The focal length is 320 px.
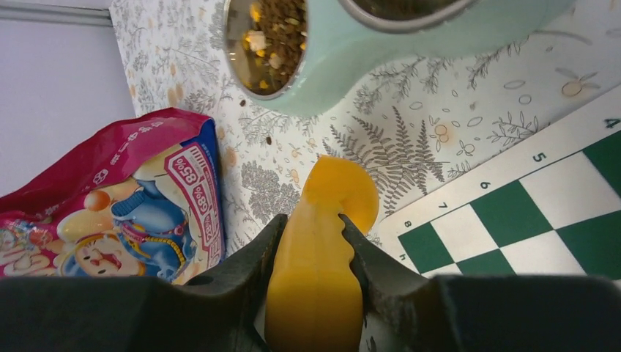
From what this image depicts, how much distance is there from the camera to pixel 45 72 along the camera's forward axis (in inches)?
27.74

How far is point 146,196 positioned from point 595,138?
1.368ft

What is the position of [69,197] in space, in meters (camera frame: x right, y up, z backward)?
(-0.278, -0.021, -0.358)

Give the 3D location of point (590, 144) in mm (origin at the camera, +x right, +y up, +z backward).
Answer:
(154, 20, -174)

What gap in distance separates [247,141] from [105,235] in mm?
198

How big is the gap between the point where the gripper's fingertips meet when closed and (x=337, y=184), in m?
0.04

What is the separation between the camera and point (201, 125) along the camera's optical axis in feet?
1.53

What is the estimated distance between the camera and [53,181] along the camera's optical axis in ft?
1.19

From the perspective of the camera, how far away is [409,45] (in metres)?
0.20

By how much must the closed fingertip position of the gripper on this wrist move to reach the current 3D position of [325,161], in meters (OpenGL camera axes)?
(0.008, 0.029, -0.039)

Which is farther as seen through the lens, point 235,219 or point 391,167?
point 235,219

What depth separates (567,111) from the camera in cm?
17.9

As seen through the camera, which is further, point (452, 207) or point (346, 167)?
point (452, 207)

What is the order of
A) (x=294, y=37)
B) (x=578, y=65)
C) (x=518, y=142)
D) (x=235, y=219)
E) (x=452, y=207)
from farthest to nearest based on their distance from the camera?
(x=235, y=219), (x=294, y=37), (x=452, y=207), (x=518, y=142), (x=578, y=65)

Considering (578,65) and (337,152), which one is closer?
(578,65)

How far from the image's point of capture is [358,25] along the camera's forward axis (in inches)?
7.96

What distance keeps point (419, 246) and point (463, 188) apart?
0.07m

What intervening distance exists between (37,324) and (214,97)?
46.8 cm

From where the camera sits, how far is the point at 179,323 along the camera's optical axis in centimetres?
3.9

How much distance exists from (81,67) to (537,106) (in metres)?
0.92

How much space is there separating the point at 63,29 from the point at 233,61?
0.68 m

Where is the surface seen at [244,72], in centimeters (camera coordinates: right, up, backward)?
(-6.9, 10.6, -31.3)

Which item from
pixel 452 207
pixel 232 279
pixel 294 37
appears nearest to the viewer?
pixel 232 279

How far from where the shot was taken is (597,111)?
0.553 feet

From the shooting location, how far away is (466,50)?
20.0 cm

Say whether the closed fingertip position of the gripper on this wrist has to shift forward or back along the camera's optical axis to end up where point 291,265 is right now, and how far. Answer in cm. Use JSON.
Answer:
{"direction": "back", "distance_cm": 7.0}

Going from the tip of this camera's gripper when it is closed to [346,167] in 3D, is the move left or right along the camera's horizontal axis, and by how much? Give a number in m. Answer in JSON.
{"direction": "right", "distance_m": 0.020}
